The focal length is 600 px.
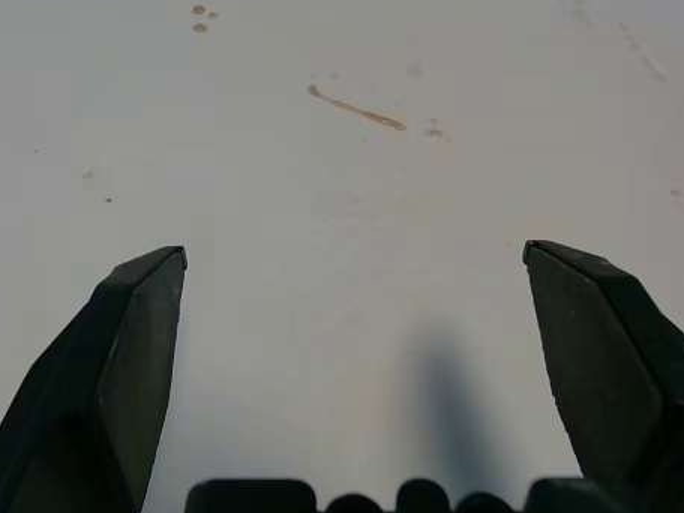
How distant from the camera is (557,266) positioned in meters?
0.11

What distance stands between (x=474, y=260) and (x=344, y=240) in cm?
4.5

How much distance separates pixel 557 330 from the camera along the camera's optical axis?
11.3cm

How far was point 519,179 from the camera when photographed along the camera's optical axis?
240mm

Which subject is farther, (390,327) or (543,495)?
(390,327)

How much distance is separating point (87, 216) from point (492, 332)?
0.14 metres

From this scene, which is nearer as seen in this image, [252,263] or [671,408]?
[671,408]

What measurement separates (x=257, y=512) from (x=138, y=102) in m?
0.21

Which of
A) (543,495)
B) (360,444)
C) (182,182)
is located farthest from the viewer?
(182,182)

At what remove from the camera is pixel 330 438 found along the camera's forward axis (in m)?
0.16

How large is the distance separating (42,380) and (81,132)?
165mm

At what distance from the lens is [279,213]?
0.682ft

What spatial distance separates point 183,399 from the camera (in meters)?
0.16

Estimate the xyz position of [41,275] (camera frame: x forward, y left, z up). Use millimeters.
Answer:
(176, 92, -6)

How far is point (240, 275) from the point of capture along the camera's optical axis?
18.8 cm

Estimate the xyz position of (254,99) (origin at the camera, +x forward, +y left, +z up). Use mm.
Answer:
(248, 37, 67)

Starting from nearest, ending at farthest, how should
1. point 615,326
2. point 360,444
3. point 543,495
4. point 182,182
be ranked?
1. point 543,495
2. point 615,326
3. point 360,444
4. point 182,182

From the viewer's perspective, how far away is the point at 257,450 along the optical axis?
0.15 m

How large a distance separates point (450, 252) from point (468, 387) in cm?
5.2

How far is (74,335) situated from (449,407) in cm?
11.2

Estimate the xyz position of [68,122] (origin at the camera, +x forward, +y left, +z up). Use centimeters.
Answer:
(22.2, 10.6, 5.2)

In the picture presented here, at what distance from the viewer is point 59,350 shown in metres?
0.08

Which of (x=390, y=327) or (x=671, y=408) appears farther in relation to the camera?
(x=390, y=327)
